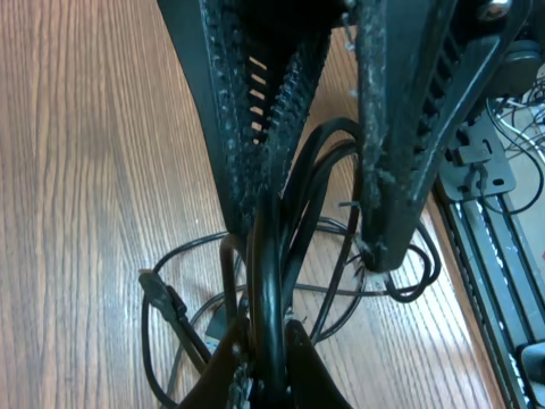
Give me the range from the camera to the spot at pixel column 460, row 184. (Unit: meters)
That's 0.331 m.

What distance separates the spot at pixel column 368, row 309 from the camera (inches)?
Around 12.6 in.

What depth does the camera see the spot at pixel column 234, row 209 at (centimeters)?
Depth: 9.6 cm.

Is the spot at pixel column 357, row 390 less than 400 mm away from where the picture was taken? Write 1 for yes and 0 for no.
1

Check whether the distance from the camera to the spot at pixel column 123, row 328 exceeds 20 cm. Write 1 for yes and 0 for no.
1

